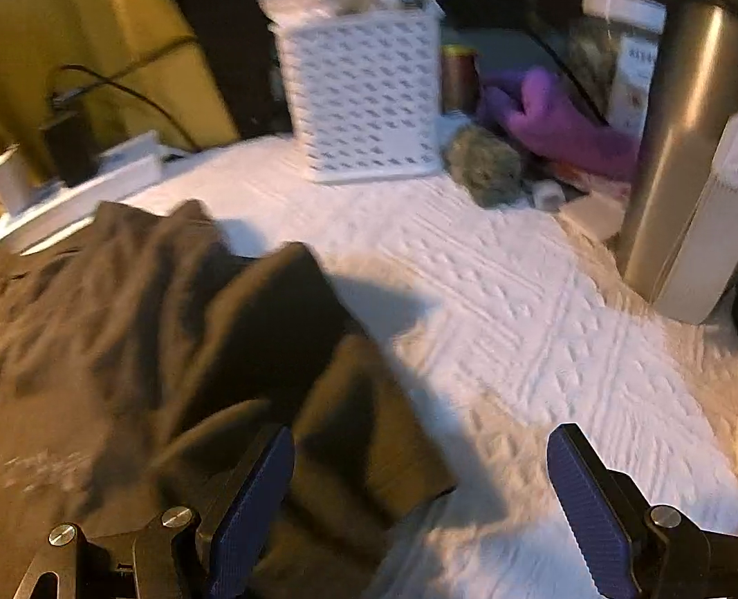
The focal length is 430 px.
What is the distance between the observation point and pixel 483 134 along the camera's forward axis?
0.243m

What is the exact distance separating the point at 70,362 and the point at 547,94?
1.007ft

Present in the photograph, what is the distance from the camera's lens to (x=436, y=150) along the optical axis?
26.7cm

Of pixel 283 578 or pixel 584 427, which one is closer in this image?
pixel 283 578

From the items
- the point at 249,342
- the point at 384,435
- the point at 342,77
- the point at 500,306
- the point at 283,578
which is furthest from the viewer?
the point at 342,77

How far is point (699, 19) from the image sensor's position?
90mm

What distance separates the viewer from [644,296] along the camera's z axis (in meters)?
0.182

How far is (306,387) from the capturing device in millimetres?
169

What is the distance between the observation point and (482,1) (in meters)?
0.301

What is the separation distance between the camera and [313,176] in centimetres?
28.1

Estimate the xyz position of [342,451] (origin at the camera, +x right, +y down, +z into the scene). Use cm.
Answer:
(-1.0, 5.4, 14.4)

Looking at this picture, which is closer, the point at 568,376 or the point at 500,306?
the point at 568,376

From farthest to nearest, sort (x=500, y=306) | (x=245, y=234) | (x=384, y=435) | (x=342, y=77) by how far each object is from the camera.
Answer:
(x=245, y=234)
(x=342, y=77)
(x=500, y=306)
(x=384, y=435)

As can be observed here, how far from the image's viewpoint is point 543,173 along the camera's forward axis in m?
0.241

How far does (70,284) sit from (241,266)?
14.0cm

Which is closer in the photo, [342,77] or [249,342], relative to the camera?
[249,342]

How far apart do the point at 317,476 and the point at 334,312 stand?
7.8 cm

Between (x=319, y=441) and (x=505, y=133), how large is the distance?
215 mm

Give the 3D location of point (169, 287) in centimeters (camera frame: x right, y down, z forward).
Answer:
(-10.6, -0.7, 20.9)

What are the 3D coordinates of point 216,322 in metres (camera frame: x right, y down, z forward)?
(-0.068, 0.010, 0.180)

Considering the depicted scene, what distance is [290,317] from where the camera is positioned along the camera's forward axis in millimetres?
180

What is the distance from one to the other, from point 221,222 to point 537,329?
0.677ft

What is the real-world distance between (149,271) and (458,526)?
20.1 cm
